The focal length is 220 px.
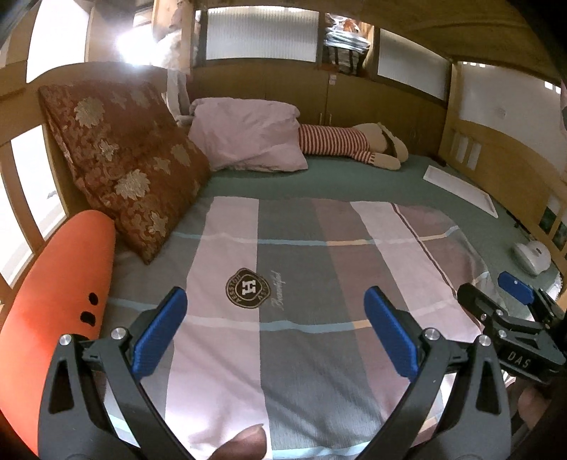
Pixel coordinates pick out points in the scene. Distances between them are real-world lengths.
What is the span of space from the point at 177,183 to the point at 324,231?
0.369 m

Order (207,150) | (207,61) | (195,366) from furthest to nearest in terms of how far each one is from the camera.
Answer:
1. (207,61)
2. (207,150)
3. (195,366)

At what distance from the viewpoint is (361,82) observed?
3.588 ft

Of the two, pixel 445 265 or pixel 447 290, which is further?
pixel 445 265

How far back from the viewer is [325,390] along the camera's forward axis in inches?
8.68

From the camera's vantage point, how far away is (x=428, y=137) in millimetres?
1280

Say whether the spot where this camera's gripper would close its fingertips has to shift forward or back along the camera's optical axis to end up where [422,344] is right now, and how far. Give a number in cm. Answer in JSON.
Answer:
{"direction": "back", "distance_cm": 7.0}

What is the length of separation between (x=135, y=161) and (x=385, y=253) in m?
0.592

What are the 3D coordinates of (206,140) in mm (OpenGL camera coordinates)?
(-258, 332, -750)

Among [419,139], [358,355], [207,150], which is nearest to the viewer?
[358,355]

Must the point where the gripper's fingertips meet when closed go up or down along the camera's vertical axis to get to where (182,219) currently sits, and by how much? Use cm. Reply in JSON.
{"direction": "up", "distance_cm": 5.6}

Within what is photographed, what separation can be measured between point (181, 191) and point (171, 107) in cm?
67.2

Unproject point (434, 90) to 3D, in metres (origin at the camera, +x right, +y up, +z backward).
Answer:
(1.259, 1.081, -1.094)

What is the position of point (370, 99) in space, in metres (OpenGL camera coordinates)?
(0.636, 0.849, -1.155)

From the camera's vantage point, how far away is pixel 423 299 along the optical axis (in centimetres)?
34.0

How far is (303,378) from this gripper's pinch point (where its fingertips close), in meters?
0.200

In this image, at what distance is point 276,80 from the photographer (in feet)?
3.584

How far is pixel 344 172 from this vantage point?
85.0 cm

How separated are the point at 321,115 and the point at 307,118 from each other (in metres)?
0.095

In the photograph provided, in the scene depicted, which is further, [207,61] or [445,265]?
[207,61]

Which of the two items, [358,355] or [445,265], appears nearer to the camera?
[358,355]

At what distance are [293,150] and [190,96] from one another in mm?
775

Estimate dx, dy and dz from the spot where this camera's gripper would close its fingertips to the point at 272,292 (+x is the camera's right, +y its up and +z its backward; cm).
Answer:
(-0.4, -7.5, -22.8)

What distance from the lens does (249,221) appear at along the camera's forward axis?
0.524 meters

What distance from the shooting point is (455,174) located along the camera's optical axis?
109.9cm

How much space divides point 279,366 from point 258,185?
1.815 ft

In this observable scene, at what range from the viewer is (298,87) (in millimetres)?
1120
